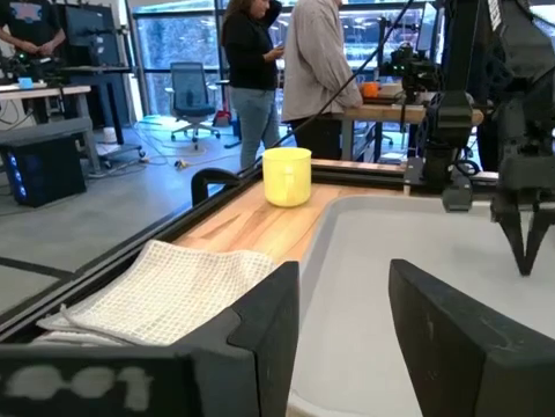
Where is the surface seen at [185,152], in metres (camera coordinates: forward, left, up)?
(5.002, 1.179, 0.728)

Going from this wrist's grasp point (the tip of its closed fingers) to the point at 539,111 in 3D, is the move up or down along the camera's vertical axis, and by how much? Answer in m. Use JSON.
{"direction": "up", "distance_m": 0.123}

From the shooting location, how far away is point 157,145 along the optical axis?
5.316 m

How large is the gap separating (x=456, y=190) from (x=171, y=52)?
565.3 cm

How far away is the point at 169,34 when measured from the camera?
5307 mm

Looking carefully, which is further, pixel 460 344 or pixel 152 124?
pixel 152 124

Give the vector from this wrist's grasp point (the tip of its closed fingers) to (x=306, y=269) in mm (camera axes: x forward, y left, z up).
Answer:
(330, -14, -51)

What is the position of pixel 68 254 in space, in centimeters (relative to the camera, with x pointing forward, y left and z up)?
(252.2, 133.0, -29.4)

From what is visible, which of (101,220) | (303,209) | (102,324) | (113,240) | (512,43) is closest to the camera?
(102,324)

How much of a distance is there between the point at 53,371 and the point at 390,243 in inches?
20.37

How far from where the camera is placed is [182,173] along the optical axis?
13.784 ft

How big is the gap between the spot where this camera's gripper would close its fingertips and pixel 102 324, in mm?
331

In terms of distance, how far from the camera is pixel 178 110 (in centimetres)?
517.0

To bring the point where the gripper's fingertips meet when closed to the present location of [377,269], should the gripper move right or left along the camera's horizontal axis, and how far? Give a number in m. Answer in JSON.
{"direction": "right", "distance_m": 0.105}

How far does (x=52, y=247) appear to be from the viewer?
2622mm

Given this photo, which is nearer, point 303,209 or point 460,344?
point 460,344

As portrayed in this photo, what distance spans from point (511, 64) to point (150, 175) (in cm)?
406.7

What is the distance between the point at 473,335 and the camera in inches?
2.38

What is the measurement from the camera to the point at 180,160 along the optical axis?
4620mm

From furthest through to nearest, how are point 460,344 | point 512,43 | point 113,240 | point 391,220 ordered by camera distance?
point 113,240 > point 391,220 > point 512,43 > point 460,344

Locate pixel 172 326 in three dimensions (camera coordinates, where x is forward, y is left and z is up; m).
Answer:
(0.380, 0.103, -0.116)

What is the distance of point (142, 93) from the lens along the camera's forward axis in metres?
5.576

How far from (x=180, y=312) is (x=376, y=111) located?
62.41 inches

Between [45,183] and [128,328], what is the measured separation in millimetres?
3593

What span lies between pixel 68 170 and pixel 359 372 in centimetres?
383.2

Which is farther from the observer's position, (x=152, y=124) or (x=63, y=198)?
(x=152, y=124)

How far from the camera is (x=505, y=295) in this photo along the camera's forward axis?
0.389m
